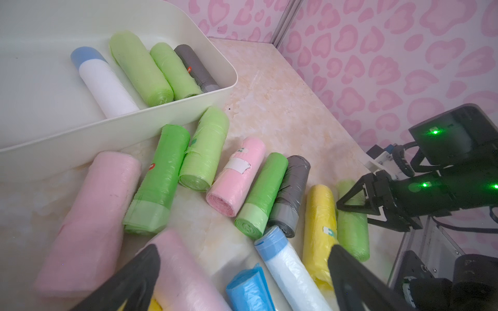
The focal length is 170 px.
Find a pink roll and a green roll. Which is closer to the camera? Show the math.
Pink roll: pixel (78, 267), depth ≈ 15.1 cm
Green roll: pixel (251, 220), depth ≈ 24.0 cm
Comparison: 15.1 < 24.0
Closer to the camera: pink roll
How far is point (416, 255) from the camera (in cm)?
38.5
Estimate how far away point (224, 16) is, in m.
0.534
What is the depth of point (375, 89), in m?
0.541
